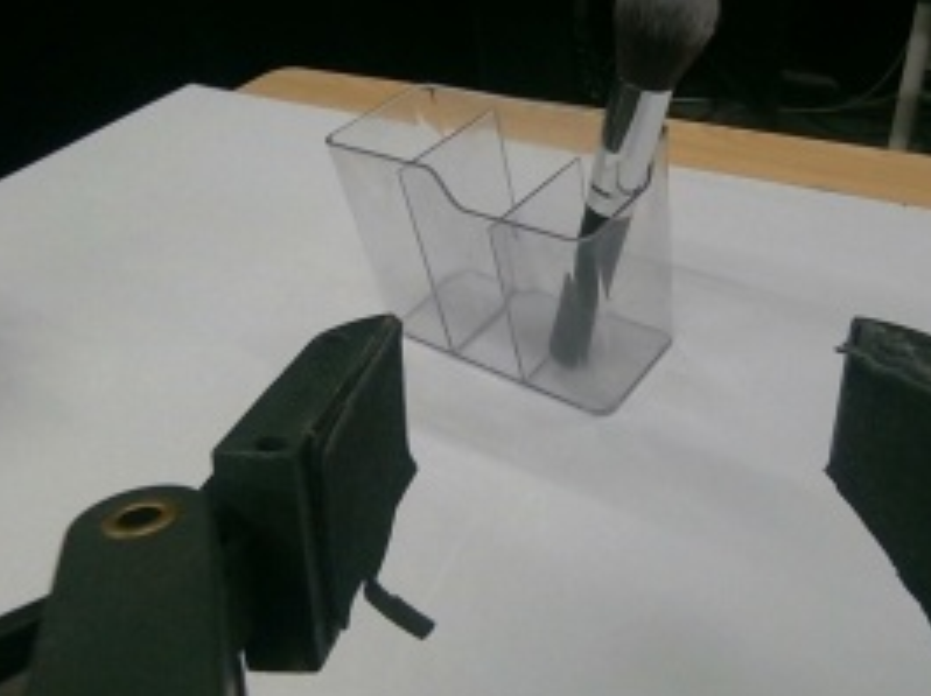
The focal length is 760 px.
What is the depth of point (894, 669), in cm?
22.0
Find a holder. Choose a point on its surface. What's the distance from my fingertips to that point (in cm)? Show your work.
Where the fingertips would meet: at (622, 397), depth ≈ 11.2 cm
Holder: at (533, 295), depth ≈ 28.3 cm
Forward = object depth − fingertip depth = 28.3 − 11.2 = 17.1 cm
Right of the fingertips ≈ -1.9 cm
Down from the fingertips ≈ -2.8 cm
Total distance = √(forward² + right² + down²) = √(17.1² + (-1.9)² + (-2.8)²) = 17.4 cm
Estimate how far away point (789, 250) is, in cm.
37.9
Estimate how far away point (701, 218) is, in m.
0.411
